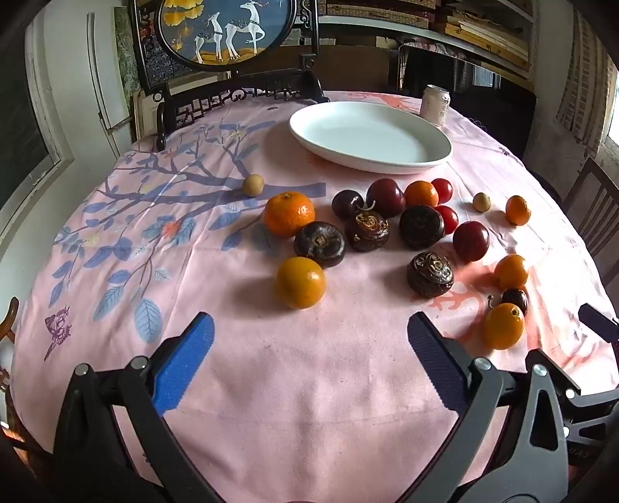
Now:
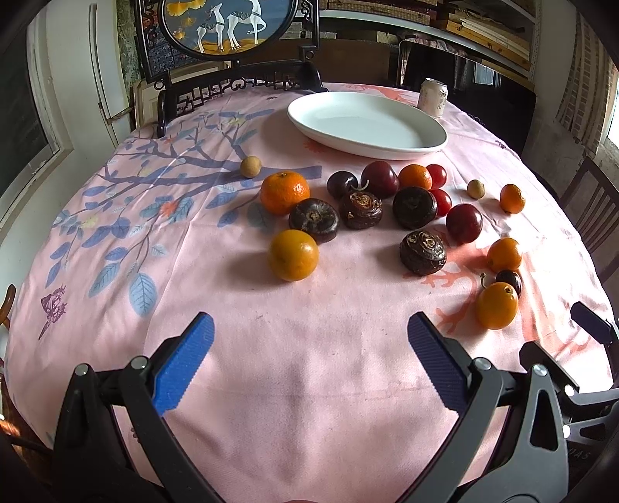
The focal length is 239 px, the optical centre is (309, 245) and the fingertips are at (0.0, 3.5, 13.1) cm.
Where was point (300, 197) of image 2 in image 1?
[305, 220]
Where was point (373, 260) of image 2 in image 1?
[380, 284]
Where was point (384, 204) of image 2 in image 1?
[391, 224]
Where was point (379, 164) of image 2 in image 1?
[385, 182]
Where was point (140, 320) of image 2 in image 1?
[146, 347]
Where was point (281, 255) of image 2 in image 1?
[288, 283]
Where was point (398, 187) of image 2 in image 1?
[405, 205]
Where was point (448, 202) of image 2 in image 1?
[454, 220]
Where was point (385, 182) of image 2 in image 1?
[391, 201]
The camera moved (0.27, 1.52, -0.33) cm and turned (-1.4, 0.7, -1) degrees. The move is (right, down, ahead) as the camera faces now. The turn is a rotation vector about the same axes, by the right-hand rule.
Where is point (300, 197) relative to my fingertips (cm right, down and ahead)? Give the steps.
Same point in image 1: (305, 220)
Lens distortion: small
Corrected for the turn = (305, 220) rotated by (1.4, -0.7, 1) degrees = (303, 214)
Shift in y = 214 - 197 = 17 px
Pixels from centre = 214 - 245 = -31 px
Depth = (focal length * move down - pixels from centre * move ahead) / shift = (239 * 1.52 - (-31) * (-0.33)) / 17 = (363.28 - 10.23) / 17 = 353.05 / 17 = 20.8 cm
Right of the camera = (x - centre x) * depth / focal length = (300 - 309) * 20.8 / 239 = -0.8 cm
Down from the camera = (y - centre y) * depth / focal length = (197 - 245) * 20.8 / 239 = -4.2 cm
From the fingertips = (right, down, depth) - fingertips = (-0.8, -4.2, 20.8) - (0.0, 3.5, 13.1) = (-0.8, -7.7, 7.7) cm
Would the fingertips close on that exact spot? no
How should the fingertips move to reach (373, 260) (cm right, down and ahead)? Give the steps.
Same point in image 1: (380, 284)
Lens distortion: small
Corrected for the turn = (380, 284) rotated by (1.4, -0.7, 1) degrees = (376, 279)
Shift in y = 279 - 260 = 19 px
Pixels from centre = 279 - 245 = 34 px
Depth = (focal length * move down - pixels from centre * move ahead) / shift = (239 * 1.52 - 34 * (-0.33)) / 19 = (363.28 - (-11.22)) / 19 = 374.5 / 19 = 19.7 cm
Right of the camera = (x - centre x) * depth / focal length = (373 - 309) * 19.7 / 239 = 5.3 cm
Down from the camera = (y - centre y) * depth / focal length = (260 - 245) * 19.7 / 239 = 1.2 cm
From the fingertips = (right, down, depth) - fingertips = (5.3, 1.2, 19.7) - (0.0, 3.5, 13.1) = (5.3, -2.3, 6.6) cm
Would the fingertips close on that exact spot? no
